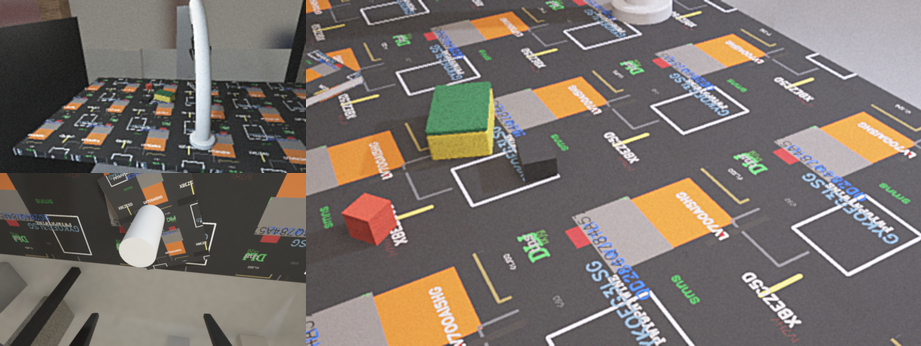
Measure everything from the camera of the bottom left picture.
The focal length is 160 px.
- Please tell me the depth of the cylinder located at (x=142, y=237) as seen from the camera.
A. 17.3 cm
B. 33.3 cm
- A
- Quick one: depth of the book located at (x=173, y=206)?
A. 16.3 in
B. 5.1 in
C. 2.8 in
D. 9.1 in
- D
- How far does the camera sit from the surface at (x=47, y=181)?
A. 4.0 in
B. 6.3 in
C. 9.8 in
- C
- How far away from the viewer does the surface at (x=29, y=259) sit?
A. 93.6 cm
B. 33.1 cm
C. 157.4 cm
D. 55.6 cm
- C
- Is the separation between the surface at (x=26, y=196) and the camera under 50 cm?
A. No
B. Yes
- B
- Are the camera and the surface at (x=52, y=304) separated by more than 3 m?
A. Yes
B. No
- B
